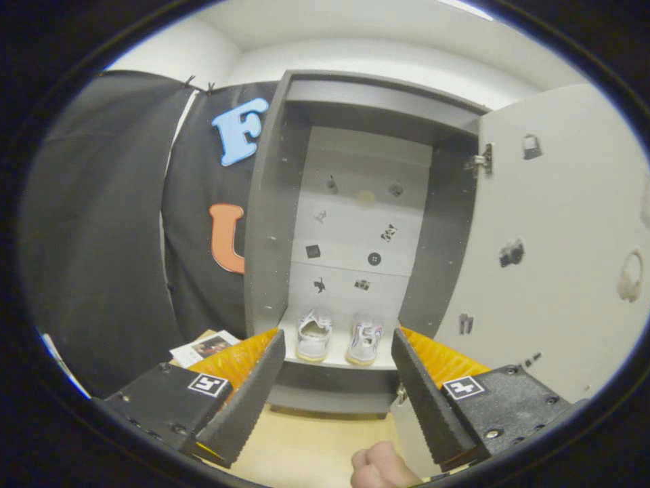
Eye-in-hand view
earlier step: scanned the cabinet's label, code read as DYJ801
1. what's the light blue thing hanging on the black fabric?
a letter f
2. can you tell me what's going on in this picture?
a two-fingered gripper is facing an open grey cabinet with a pair of shoes on a shelf, with black curtains and big colored letters to the left.
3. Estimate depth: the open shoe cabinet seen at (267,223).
The range from the camera to the open shoe cabinet seen at (267,223) is 14.3 inches.
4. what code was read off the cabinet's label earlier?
DYJ801
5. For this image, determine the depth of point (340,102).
The z-distance from the camera to point (340,102) is 12.0 inches.
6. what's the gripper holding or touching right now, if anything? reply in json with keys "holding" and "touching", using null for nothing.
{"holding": null, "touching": null}
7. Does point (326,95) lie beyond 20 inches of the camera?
No
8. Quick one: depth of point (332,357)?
In this image, the depth of point (332,357) is roughly 16.4 inches.
